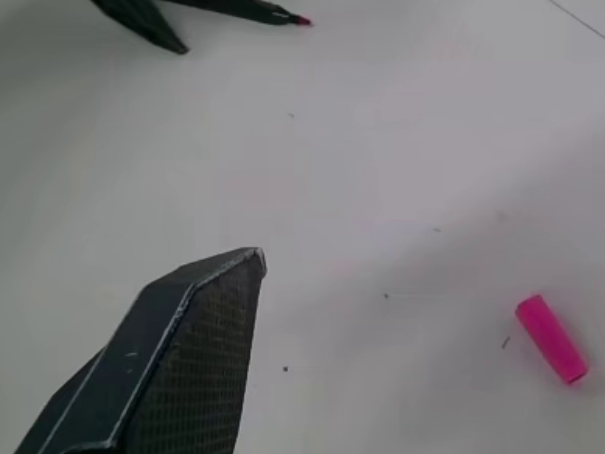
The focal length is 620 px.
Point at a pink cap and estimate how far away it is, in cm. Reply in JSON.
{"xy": [540, 321], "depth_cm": 20.8}
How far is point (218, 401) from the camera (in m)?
0.080
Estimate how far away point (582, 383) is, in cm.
21.1
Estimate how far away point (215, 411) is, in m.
0.078
